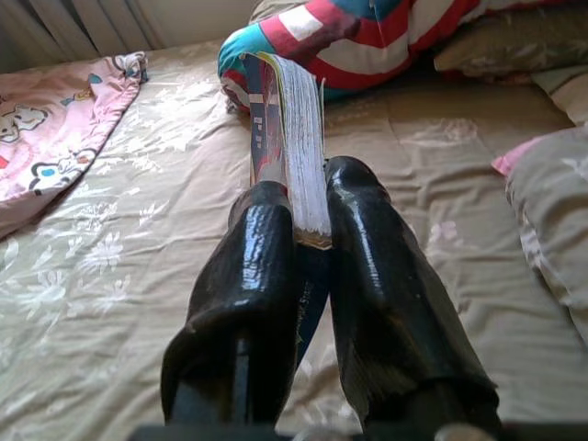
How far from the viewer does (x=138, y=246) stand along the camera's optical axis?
0.619 m

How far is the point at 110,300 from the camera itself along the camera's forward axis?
54.4cm

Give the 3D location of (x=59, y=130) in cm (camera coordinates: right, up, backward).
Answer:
(-59.2, 22.3, -93.0)

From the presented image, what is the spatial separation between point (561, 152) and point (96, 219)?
0.753 m

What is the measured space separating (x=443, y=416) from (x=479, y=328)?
416mm

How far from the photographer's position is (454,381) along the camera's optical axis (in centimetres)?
6.5

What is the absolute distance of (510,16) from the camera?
63.8 centimetres

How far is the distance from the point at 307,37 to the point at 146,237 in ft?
1.606

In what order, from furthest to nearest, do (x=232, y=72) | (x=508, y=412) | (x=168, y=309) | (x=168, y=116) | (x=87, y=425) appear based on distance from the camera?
(x=168, y=116), (x=232, y=72), (x=168, y=309), (x=87, y=425), (x=508, y=412)

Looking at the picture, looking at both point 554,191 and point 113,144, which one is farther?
point 113,144

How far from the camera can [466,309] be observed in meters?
0.437

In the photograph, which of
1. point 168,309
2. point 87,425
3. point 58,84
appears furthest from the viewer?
point 58,84

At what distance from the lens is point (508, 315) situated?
0.422 m

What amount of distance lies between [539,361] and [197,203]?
0.550 m

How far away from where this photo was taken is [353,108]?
778mm

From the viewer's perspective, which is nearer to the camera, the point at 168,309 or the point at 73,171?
the point at 168,309

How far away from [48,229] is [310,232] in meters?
0.774

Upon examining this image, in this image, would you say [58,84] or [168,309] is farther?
[58,84]

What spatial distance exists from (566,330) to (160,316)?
19.63 inches

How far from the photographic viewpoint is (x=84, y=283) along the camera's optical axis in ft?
1.898

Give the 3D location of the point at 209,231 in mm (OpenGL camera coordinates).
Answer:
(-138, -22, -616)

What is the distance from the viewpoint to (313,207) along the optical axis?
0.077 metres

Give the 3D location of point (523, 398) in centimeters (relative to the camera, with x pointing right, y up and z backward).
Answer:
(22.9, -17.7, -35.5)
